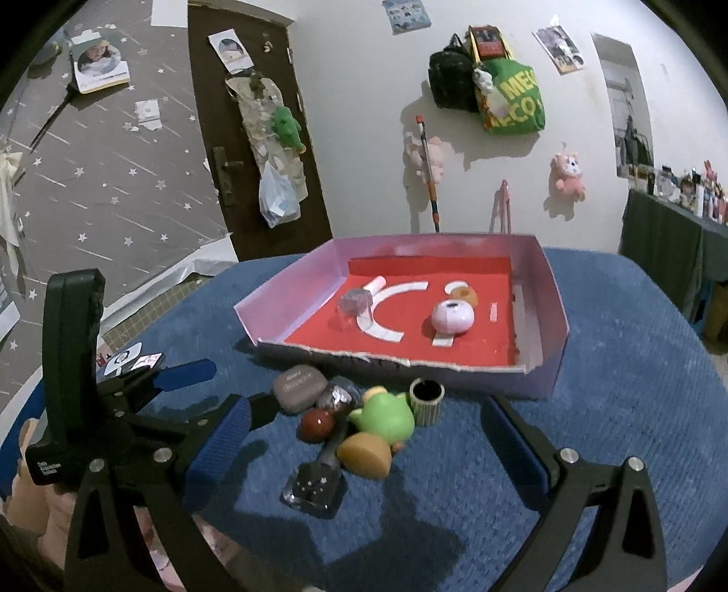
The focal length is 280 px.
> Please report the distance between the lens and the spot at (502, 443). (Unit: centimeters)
8.5cm
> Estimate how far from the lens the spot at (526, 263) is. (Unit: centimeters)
33.4cm
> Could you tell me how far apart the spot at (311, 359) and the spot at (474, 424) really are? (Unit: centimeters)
15.7cm
